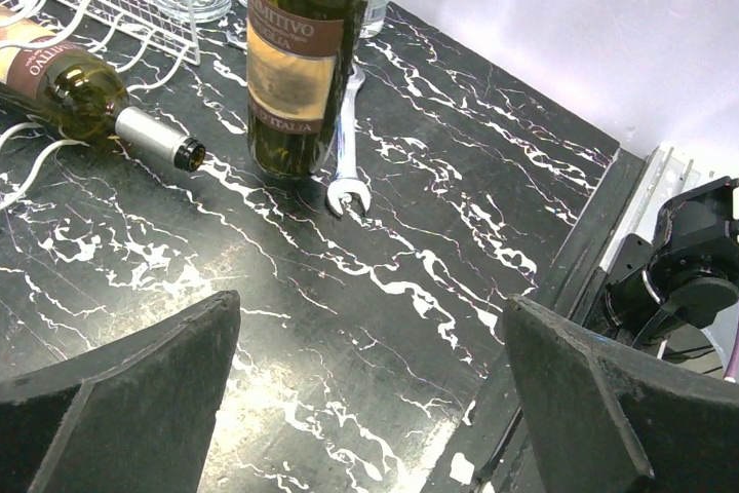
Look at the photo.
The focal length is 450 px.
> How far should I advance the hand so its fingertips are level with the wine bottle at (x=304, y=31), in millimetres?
Around 197 millimeters.
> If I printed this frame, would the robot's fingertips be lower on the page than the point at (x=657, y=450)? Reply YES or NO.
NO.
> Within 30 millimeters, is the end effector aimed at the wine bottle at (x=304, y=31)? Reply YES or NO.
NO.
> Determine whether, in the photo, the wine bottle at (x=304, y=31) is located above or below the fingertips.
Above.
